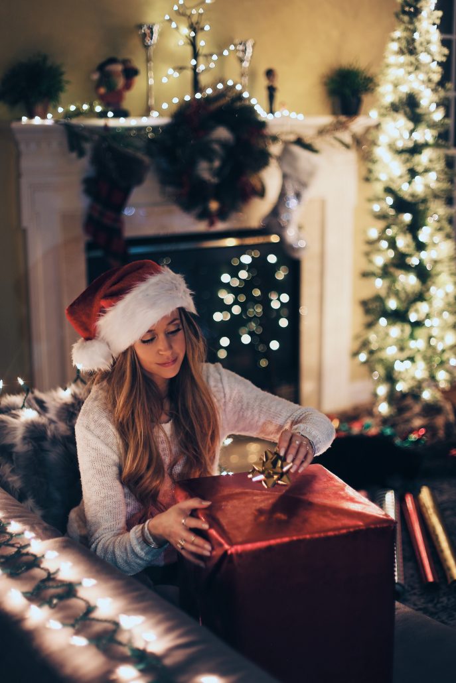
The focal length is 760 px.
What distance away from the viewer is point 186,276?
4066mm

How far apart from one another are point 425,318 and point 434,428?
23.9 inches

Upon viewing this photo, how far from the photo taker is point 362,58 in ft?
14.7

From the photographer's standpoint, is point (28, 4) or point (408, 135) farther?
point (408, 135)

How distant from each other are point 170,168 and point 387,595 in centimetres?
270

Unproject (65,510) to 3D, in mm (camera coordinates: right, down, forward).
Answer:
(-418, 434, 1953)

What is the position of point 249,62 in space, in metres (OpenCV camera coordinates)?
(0.11, -1.49, 4.05)

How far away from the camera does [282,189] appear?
157 inches

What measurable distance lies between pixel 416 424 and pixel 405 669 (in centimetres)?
273

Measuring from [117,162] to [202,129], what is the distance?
0.44 meters

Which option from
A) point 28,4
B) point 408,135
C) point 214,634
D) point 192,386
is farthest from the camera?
point 408,135

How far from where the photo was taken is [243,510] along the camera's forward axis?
4.65 ft

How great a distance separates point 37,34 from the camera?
11.2ft

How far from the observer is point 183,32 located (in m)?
3.81

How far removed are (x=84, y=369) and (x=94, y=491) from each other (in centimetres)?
31

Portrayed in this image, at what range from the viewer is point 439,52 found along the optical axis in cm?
405

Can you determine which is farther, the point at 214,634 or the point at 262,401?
the point at 262,401

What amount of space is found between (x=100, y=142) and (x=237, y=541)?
8.51 ft

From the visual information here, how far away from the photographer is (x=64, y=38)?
3479mm

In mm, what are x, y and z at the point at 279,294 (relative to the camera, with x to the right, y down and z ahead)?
(302, -281, 4496)

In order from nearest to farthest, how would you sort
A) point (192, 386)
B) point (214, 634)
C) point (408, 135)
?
1. point (214, 634)
2. point (192, 386)
3. point (408, 135)

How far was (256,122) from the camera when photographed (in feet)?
12.3

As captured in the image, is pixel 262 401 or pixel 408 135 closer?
pixel 262 401
